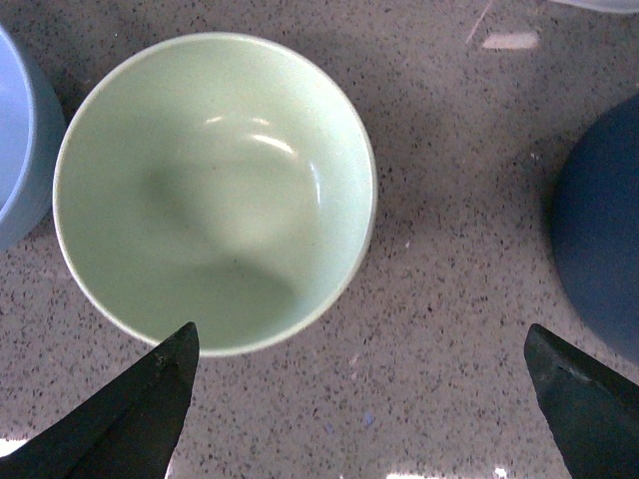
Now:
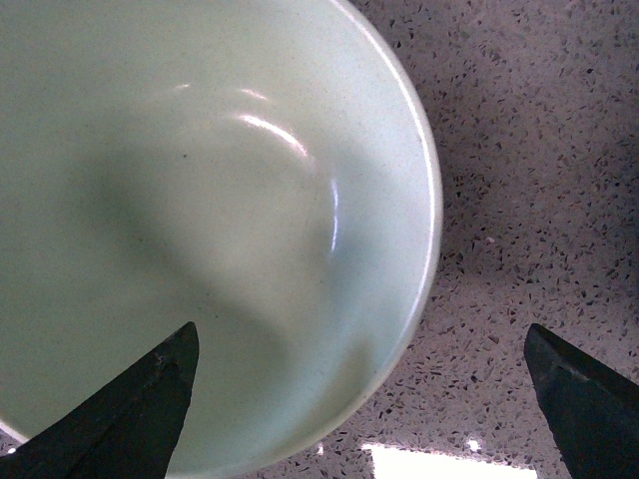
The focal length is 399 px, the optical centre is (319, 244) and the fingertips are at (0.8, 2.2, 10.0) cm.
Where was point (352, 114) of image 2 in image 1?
[322, 126]
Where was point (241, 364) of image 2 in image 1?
[262, 301]
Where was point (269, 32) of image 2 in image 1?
[267, 81]
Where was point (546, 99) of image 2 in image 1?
[458, 110]
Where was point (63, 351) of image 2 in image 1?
[144, 295]
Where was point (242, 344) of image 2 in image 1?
[261, 290]
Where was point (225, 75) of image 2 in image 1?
[239, 111]
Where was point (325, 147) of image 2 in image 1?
[309, 153]
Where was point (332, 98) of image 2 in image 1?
[310, 120]
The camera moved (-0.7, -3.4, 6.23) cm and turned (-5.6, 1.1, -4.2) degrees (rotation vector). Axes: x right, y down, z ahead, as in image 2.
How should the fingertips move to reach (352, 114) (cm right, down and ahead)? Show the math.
Match in image 1: (322, 126)
Lens distortion: small
Without the rotation = (322, 126) rotated by (5.6, -1.1, 4.2) degrees = (325, 83)
Shift in y = 83 - 114 = -31 px
Pixels from centre = 83 - 244 = -161 px
Depth = (focal length * move down - pixels from centre * move ahead) / shift = (399 * (-3.4) - (-161) * 6.23) / (-31) = (-1356.6 - (-1003.03)) / (-31) = -353.57 / (-31) = 11.4 cm
Right of the camera = (x - centre x) * depth / focal length = (352 - 319) * 11.4 / 399 = 0.9 cm
Down from the camera = (y - centre y) * depth / focal length = (114 - 244) * 11.4 / 399 = -3.7 cm
From the fingertips = (right, down, depth) - fingertips = (0.9, -3.7, 11.4) - (0.8, 2.2, 10.0) = (0.1, -5.9, 1.4) cm
Between the fingers? no
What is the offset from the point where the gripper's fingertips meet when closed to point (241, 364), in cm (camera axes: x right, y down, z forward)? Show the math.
Match in image 1: (262, 301)
Lens distortion: small
Without the rotation = (262, 301) rotated by (5.6, -1.1, 4.2) degrees = (252, 257)
Shift in y = 257 - 364 = -107 px
Pixels from centre = 257 - 244 = 13 px
Depth = (focal length * move down - pixels from centre * move ahead) / shift = (399 * (-3.4) - 13 * 6.23) / (-107) = (-1356.6 - 80.99) / (-107) = -1437.59 / (-107) = 13.4 cm
Right of the camera = (x - centre x) * depth / focal length = (241 - 319) * 13.4 / 399 = -2.6 cm
Down from the camera = (y - centre y) * depth / focal length = (364 - 244) * 13.4 / 399 = 4.0 cm
From the fingertips = (right, down, depth) - fingertips = (-2.6, 4.0, 13.4) - (0.8, 2.2, 10.0) = (-3.4, 1.8, 3.4) cm
Between the fingers? no
